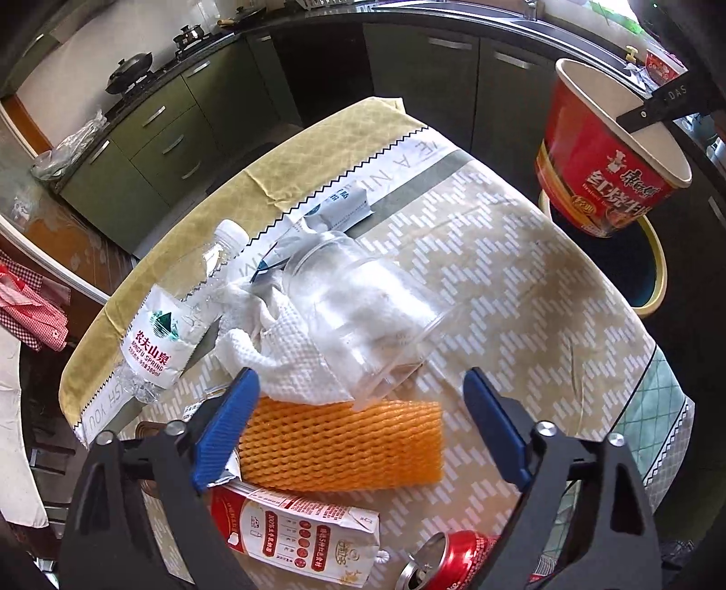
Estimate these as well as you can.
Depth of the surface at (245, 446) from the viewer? around 6.3 inches
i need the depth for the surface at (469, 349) around 7.3 inches
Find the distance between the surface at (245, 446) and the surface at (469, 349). around 6.7 inches
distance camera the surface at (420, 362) around 7.2 inches
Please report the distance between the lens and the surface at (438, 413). around 5.9 inches
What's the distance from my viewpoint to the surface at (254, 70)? around 42.8 inches
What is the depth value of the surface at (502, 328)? around 7.3 inches
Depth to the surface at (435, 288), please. around 8.2 inches
